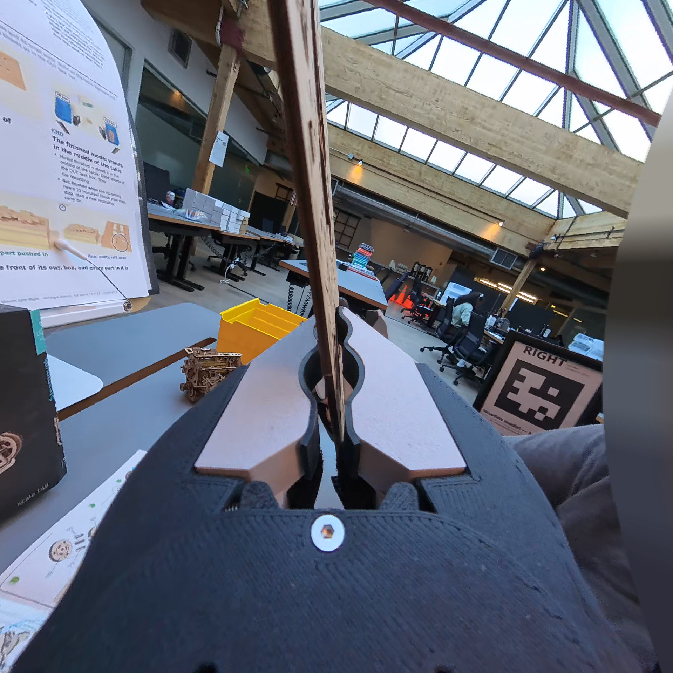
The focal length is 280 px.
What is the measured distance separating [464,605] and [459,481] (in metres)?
0.023

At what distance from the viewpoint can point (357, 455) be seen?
0.071 metres

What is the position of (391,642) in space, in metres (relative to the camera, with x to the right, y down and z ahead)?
(0.008, 0.042, 0.039)

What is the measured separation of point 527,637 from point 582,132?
6836mm

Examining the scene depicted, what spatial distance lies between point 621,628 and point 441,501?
398 mm

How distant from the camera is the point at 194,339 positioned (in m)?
0.641

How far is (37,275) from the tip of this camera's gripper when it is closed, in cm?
32.3

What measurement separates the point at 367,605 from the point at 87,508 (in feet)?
1.154

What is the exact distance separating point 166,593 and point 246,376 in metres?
0.055

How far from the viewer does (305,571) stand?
0.046 meters

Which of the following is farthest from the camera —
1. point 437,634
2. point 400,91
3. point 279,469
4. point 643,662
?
point 400,91

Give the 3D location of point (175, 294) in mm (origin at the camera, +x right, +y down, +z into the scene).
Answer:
(-1637, -423, 2876)

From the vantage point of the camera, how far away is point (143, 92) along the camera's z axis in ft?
14.024

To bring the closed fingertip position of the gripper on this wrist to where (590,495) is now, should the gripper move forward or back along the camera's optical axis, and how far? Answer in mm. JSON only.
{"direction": "forward", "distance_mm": 182}

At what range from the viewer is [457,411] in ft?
0.257

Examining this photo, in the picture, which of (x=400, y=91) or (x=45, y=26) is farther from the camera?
(x=400, y=91)

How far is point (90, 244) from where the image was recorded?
0.329 meters

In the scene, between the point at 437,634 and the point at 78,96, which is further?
the point at 78,96

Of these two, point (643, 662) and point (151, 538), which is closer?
point (151, 538)

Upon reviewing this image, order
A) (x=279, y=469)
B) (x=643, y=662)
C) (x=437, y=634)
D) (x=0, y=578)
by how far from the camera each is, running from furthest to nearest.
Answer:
(x=643, y=662) > (x=0, y=578) > (x=279, y=469) > (x=437, y=634)

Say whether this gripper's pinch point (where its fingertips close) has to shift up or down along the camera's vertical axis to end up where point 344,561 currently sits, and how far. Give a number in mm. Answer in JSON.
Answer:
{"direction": "down", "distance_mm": 52}

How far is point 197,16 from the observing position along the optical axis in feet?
12.296

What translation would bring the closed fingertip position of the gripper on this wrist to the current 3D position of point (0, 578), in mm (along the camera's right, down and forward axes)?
(-245, 191, 54)

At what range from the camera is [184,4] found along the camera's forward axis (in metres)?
3.735

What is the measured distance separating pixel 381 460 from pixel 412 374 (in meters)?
0.033

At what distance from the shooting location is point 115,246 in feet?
1.181

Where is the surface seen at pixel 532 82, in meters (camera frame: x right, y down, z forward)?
(2.989, -3.870, 4.303)
